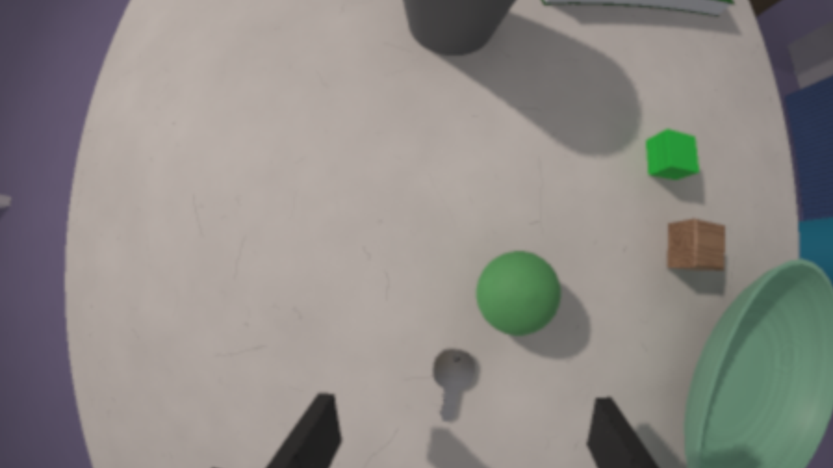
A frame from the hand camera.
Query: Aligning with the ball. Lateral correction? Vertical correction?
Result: right by 0.9 in; up by 1.8 in
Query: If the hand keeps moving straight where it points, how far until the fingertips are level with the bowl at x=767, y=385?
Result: about 3.0 in
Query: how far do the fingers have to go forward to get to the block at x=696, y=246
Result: about 2.4 in
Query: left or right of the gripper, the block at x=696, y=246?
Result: right
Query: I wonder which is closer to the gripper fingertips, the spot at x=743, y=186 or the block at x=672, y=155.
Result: the block at x=672, y=155
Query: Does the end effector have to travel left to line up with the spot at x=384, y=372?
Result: yes
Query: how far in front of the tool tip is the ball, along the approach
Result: about 1.1 in
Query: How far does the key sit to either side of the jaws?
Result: left by 0.3 in
